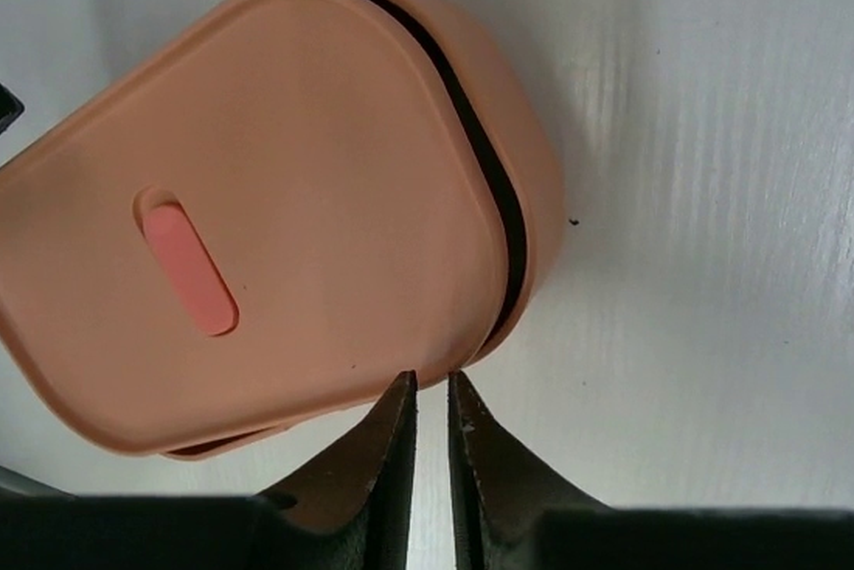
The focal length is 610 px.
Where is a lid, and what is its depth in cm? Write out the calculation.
Position in the image: (255, 232)
Edges: (132, 74), (351, 402)
Span in pixels = sqrt((351 - 132)^2 + (402 - 74)^2) = 394 px
Physical span: about 10.3 cm
Distance = focal length * physical span / span in pixels = 610 * 10.3 / 394 = 15.9 cm
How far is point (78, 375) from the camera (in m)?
0.210
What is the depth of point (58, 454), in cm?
34.2
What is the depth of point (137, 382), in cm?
20.0
